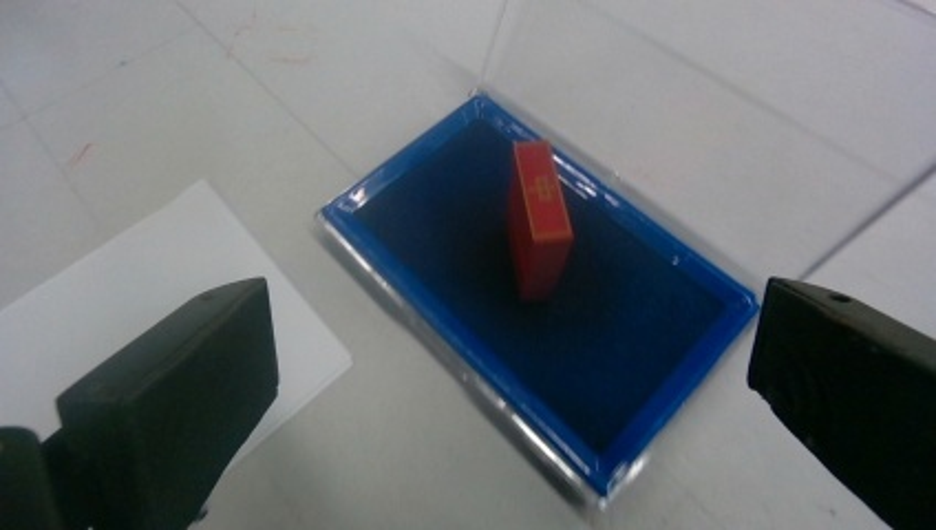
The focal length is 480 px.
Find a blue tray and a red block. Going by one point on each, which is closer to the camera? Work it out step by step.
Blue tray: at (592, 358), depth ≈ 15.0 cm
Red block: at (537, 215), depth ≈ 12.5 cm
Compare the depths: 12.5 < 15.0
Answer: red block
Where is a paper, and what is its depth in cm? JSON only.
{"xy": [190, 250], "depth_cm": 18.8}
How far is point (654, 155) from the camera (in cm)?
20.3
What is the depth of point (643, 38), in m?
0.234
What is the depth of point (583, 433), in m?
0.140
